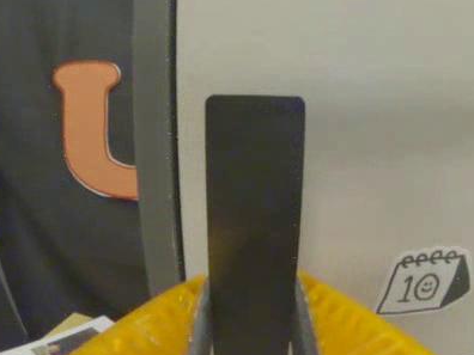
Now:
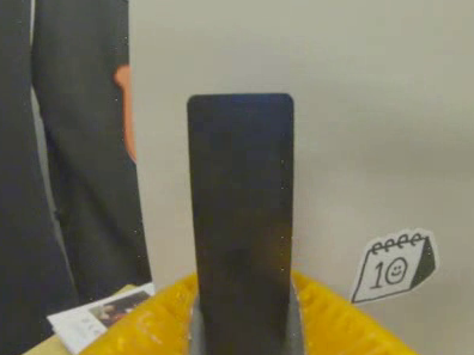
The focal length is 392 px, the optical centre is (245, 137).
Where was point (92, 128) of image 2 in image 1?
[27, 135]
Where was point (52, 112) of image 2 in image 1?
out of view
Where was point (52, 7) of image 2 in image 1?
out of view
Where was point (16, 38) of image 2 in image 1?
out of view
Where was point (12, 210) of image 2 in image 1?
out of view
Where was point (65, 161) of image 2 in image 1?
out of view
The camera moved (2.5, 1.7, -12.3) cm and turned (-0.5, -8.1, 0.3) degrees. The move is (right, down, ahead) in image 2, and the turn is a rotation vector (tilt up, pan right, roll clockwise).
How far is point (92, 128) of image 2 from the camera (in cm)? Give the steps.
Match in image 1: (27, 135)
Lens distortion: too large to triangulate
Estimated depth ≈ 97.5 cm
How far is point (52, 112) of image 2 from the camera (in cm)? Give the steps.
Match in image 1: out of view, so can't triangulate
Estimated depth ≈ 100.4 cm
